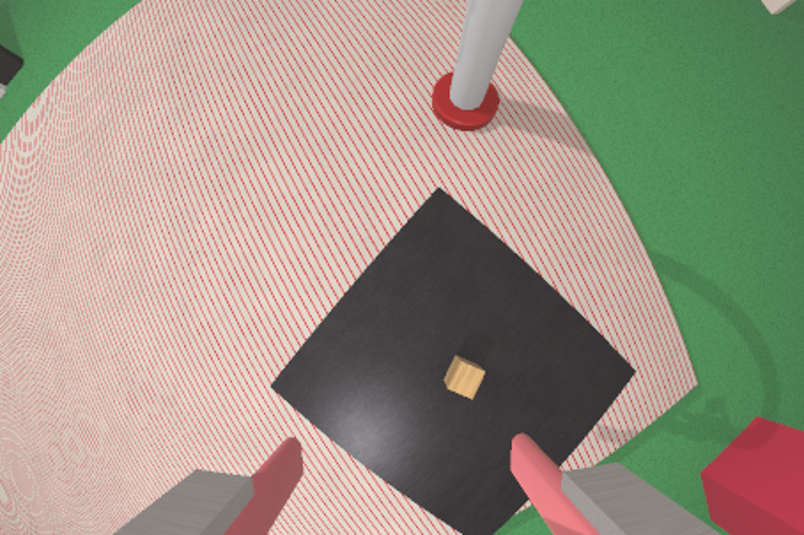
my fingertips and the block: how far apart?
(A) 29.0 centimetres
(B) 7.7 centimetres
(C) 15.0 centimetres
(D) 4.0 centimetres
(A) 29.0 centimetres
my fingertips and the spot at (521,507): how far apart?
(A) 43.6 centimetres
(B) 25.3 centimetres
(A) 43.6 centimetres
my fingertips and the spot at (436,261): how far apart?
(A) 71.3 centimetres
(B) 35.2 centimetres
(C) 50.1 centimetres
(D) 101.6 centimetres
(B) 35.2 centimetres
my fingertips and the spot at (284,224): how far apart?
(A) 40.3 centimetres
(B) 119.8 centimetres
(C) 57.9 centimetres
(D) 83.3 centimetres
(A) 40.3 centimetres
